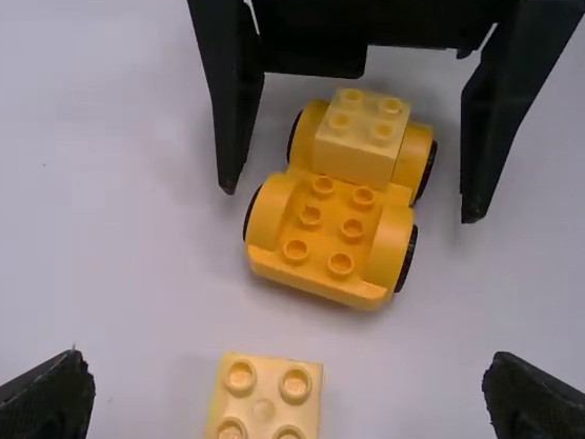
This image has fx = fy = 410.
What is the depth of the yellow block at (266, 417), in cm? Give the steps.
True size: about 3.1 cm
Edges: (210, 413), (318, 422)
Size in the image = sqrt((318 - 210)^2 + (422 - 413)^2) = 108 px
Depth = focal length * true size / size in the image = 410 * 3.1 / 108 = 11.8 cm
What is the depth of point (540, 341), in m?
0.150
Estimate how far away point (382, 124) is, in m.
0.158
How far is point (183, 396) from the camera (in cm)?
13.9
